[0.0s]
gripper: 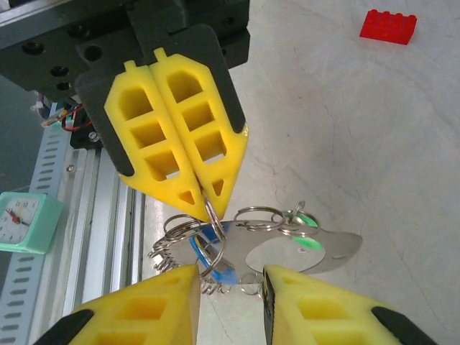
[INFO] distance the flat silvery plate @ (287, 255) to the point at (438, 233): 0.15 metres
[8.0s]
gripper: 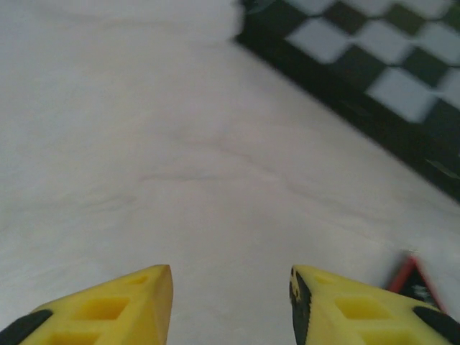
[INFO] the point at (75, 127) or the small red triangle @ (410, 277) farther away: The point at (75, 127)
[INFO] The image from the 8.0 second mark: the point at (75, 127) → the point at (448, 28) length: 0.34 metres
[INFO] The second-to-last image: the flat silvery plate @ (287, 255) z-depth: 0.28 metres
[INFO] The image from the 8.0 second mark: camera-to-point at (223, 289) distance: 0.19 metres
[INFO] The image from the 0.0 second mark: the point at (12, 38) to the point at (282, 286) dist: 0.12 metres
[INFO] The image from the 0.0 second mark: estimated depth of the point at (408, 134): 0.32 metres
